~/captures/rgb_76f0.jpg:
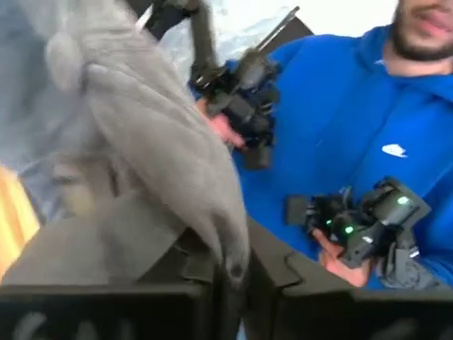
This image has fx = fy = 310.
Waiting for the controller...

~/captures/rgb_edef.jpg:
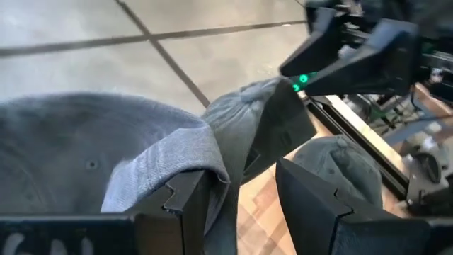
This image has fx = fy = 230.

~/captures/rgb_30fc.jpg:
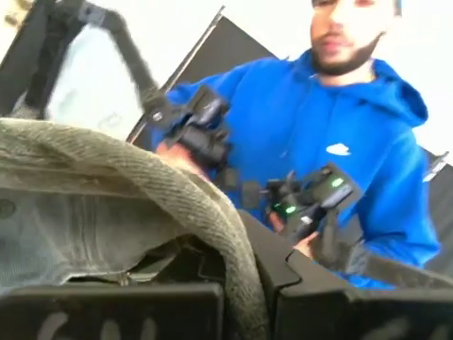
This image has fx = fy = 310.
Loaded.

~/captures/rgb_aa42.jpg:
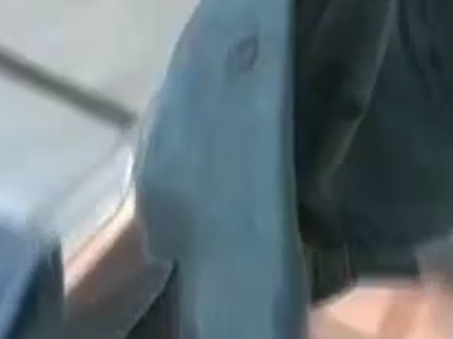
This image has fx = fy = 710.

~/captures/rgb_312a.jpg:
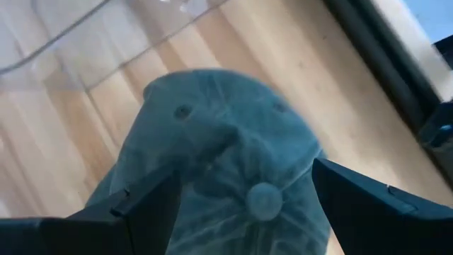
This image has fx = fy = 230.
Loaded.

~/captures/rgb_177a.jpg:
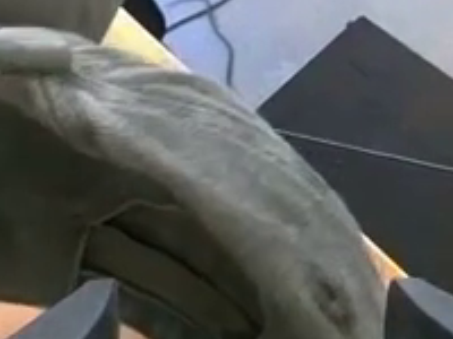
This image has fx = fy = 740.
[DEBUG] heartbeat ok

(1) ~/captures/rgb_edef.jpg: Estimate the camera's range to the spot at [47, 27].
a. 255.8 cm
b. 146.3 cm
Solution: b. 146.3 cm
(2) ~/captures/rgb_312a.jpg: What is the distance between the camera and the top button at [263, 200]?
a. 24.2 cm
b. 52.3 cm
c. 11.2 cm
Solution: c. 11.2 cm
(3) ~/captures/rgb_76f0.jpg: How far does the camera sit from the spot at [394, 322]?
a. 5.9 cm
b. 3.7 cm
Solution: b. 3.7 cm
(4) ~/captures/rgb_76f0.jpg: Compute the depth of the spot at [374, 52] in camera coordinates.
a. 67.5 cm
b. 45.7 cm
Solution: a. 67.5 cm
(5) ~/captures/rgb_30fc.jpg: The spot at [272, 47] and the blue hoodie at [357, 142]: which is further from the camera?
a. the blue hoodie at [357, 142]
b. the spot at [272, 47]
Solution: b. the spot at [272, 47]
